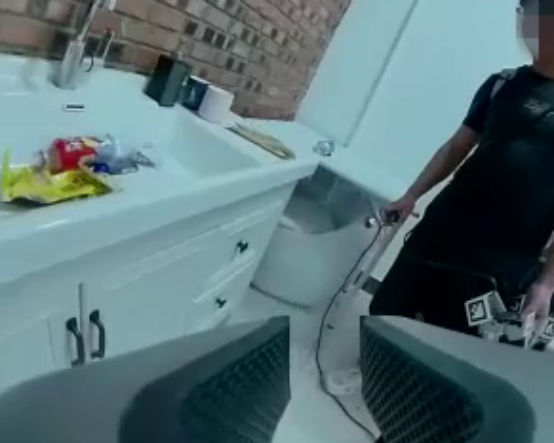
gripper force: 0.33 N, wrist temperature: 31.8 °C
Need to know the nearer one: the handles seen at <79, 339> or the spot at <431, 217>.
The handles seen at <79, 339> are closer to the camera.
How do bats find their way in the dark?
Many bats use echolocation, making calls and listening for the echoes.
Check whether the distance from the camera to the spot at <101, 160> is below 100 centimeters.
Yes.
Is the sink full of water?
No
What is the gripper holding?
Nothing, it's empty
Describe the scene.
A white sink set in a white cabinet stands against a brick wall, with a yellow wrapper and other crumpled packaging in the basin. To the right, a person in dark clothes holds a device with a cable hanging from it. Two dark gripper jaws with textured pads reach in from the bottom of the view.
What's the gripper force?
0.33 N
